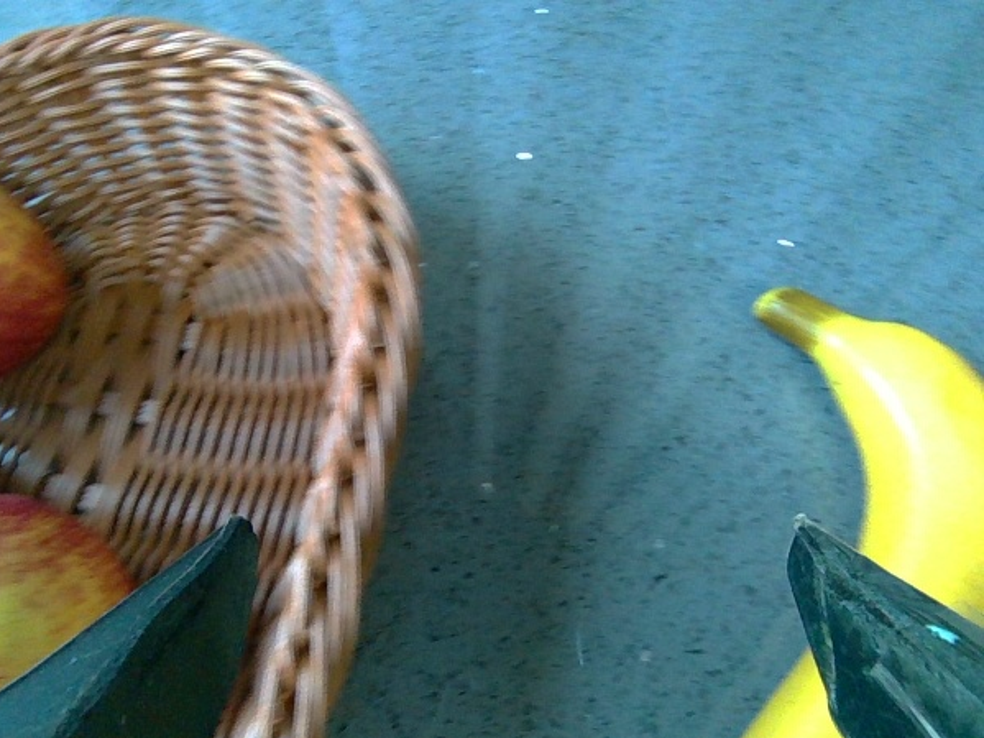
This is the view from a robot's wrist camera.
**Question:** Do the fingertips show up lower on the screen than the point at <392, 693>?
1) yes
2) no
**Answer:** 2

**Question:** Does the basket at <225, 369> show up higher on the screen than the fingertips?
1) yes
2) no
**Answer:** 1

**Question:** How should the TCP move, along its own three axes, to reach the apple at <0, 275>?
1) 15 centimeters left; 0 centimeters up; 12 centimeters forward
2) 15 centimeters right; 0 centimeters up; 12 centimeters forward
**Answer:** 1

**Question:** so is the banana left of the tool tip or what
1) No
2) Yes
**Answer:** 1

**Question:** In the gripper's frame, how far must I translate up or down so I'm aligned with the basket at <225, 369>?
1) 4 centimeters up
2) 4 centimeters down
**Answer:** 2

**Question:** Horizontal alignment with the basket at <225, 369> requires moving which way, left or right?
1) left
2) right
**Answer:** 1

